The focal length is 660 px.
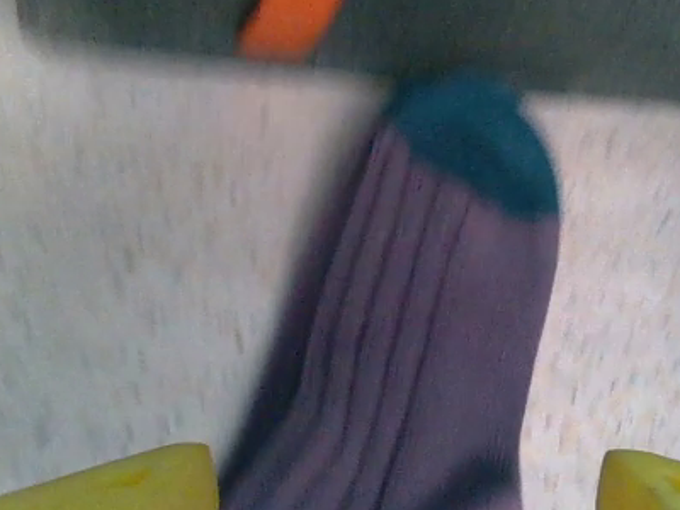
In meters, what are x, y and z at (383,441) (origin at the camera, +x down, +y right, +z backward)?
(0.052, 0.012, -0.185)

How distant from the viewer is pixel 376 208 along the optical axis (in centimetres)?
20.4

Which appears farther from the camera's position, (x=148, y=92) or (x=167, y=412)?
(x=148, y=92)

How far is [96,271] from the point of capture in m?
0.188

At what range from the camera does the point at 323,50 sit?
20.9 cm

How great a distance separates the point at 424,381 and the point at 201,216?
0.082 meters

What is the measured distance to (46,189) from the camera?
191 mm

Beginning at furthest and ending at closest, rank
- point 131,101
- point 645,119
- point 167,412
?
point 645,119
point 131,101
point 167,412

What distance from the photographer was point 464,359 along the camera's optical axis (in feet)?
0.663

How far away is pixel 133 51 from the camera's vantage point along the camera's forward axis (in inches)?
8.02

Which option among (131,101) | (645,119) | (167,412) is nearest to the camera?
(167,412)

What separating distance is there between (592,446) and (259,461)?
114mm

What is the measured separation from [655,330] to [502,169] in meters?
0.088

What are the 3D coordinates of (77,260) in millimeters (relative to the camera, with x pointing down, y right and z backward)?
(2, -72, -188)

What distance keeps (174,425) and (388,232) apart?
0.083m

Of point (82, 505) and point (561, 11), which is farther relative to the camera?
point (561, 11)

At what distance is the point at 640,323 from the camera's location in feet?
0.784

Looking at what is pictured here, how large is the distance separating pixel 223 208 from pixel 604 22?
0.453ft

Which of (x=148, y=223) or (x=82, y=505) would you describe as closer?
(x=82, y=505)

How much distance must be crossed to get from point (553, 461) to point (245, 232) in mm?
124

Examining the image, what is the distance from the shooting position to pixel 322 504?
175 millimetres

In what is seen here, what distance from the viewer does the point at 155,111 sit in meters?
0.207

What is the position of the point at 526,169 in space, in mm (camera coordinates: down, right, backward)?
(-30, 64, -223)
